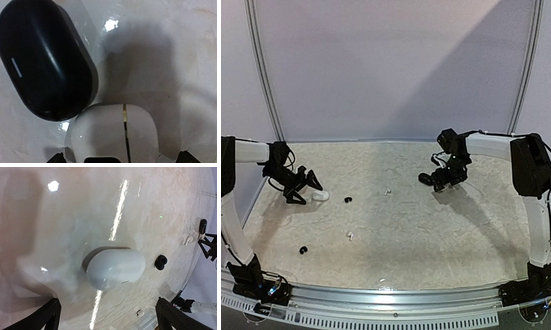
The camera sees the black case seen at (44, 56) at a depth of 65 millimetres.
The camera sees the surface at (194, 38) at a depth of 79 millimetres.
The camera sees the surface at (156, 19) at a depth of 80 millimetres.
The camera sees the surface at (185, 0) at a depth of 75 millimetres.
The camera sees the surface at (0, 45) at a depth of 66 millimetres.
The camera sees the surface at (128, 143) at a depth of 70 millimetres.
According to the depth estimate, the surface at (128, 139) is 70 millimetres from the camera.
